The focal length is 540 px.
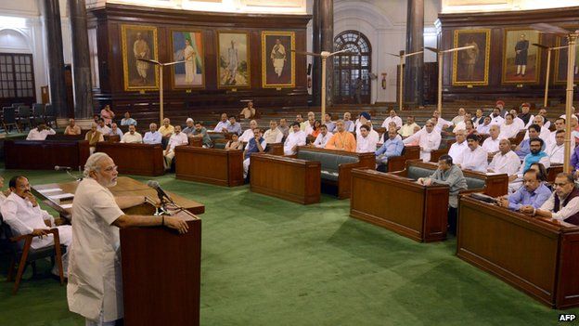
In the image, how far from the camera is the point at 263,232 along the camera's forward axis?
23.9ft

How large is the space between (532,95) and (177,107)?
12.9 meters

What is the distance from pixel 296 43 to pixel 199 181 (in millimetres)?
10881

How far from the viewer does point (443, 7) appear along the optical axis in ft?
69.0

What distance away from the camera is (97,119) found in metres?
15.1

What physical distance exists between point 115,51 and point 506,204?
14.9 meters

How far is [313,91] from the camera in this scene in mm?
20703

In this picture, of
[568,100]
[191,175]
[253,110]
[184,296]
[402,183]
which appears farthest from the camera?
[253,110]

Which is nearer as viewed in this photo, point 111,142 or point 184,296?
point 184,296

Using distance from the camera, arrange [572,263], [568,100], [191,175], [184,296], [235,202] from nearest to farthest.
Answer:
[184,296], [572,263], [568,100], [235,202], [191,175]

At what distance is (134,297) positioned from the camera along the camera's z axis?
11.6 ft

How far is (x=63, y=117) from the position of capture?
17656mm

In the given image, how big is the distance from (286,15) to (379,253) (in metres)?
15.3

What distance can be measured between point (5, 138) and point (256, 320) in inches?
502

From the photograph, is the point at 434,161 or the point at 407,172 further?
the point at 434,161

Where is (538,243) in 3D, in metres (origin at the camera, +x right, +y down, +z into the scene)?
(2.26, 0.73, 4.88)

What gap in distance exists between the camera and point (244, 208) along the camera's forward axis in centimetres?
870

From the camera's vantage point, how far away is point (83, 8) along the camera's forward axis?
16062 mm

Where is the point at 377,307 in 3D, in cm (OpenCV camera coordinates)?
(79, 130, 483)

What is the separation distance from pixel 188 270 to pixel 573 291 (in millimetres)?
3380

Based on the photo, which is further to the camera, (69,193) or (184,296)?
(69,193)

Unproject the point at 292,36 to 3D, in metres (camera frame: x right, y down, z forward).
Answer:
(0.12, -4.79, 20.45)

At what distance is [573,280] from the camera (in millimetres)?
4723
